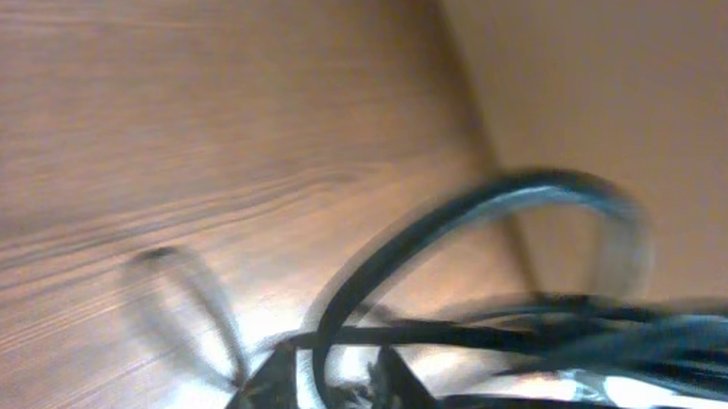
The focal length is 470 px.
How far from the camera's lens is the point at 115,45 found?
1.150ft

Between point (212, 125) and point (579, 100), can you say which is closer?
point (212, 125)

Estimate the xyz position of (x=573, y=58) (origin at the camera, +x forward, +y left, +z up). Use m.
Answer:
(0.762, -0.335, 0.234)

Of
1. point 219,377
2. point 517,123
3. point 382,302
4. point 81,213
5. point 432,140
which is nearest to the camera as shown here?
point 81,213

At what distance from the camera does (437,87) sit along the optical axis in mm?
751

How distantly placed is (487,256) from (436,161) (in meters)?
0.18

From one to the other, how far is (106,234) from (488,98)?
2.311 feet

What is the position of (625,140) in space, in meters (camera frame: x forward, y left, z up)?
(0.748, -0.409, 0.100)

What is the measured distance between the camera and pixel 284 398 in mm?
82

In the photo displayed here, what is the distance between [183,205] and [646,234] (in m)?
0.71

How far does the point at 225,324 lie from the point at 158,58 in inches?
8.80

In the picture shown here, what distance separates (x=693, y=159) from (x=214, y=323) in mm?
706

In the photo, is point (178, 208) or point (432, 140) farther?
point (432, 140)

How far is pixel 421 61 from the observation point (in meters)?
0.73

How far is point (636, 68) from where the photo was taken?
0.72 metres

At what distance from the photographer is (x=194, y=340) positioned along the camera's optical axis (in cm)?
34.6

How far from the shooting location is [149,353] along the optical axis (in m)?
0.32

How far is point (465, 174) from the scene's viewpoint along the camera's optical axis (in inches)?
29.60

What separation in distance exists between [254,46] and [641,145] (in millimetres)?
606

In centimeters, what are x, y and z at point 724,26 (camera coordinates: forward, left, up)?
(64.8, -48.7, 24.1)

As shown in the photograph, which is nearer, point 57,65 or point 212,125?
point 57,65

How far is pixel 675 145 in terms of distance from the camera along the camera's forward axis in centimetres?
71.1

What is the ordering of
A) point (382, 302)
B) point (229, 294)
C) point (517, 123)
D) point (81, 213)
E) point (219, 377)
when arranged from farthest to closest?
1. point (517, 123)
2. point (382, 302)
3. point (229, 294)
4. point (219, 377)
5. point (81, 213)
